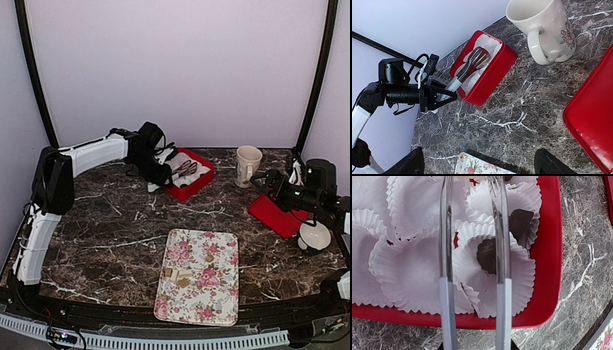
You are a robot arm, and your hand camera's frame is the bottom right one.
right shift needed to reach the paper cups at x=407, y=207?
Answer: No
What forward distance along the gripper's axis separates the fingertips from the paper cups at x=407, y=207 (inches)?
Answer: Roughly 2 inches.
